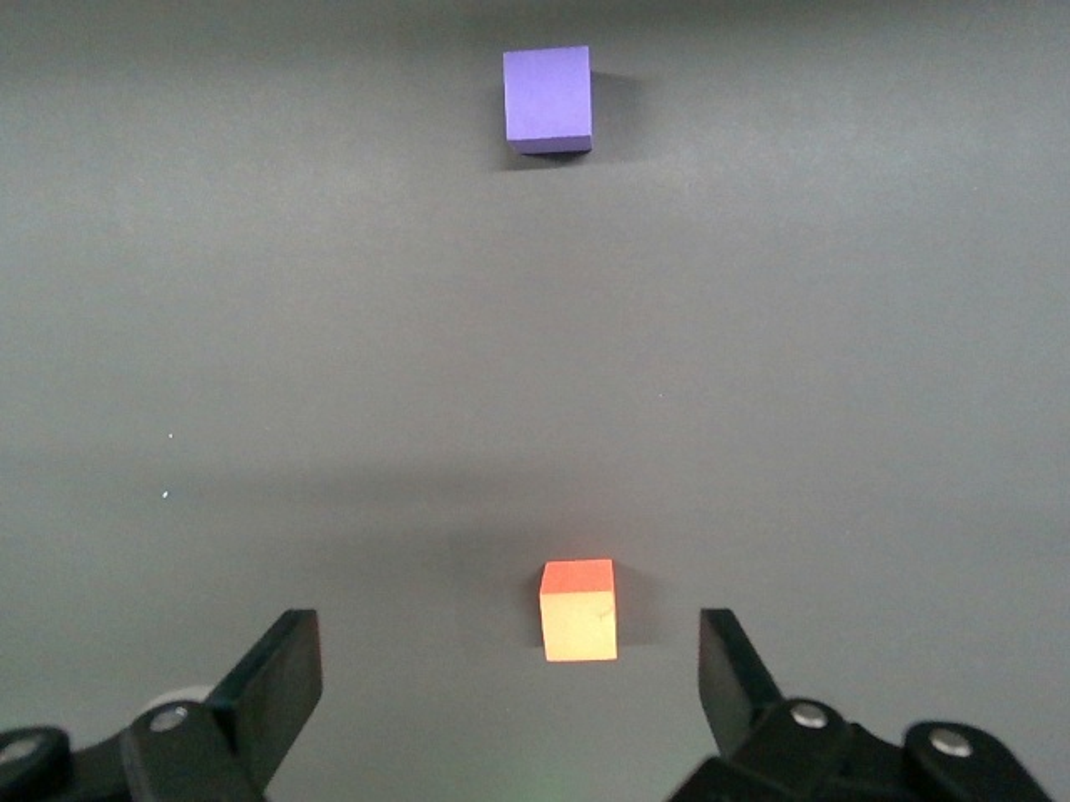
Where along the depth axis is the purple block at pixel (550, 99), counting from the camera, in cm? 46.1 centimeters
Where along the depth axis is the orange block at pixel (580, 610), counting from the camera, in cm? 53.4 centimeters
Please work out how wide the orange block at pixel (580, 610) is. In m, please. 0.062 meters
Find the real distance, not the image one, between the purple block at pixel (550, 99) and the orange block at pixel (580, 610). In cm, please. 39.7 centimeters
